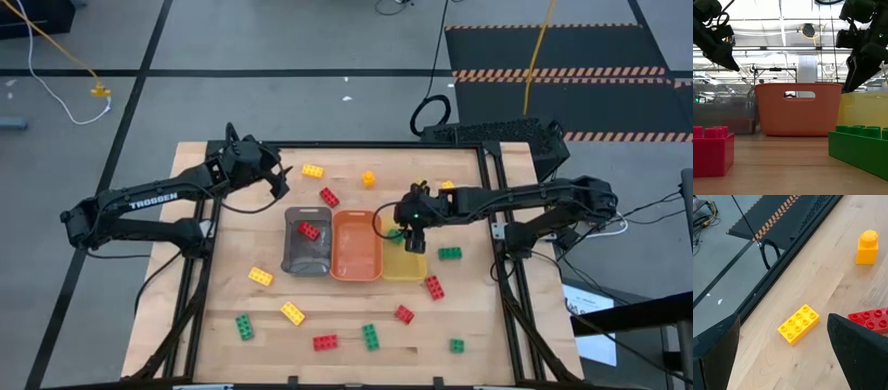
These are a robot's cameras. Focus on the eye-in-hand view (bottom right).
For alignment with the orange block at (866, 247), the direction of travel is right.
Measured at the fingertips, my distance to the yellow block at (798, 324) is eighteen centimetres.
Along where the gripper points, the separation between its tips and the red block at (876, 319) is twelve centimetres.
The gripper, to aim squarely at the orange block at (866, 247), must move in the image up.
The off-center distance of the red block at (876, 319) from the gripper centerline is fourteen centimetres to the right.
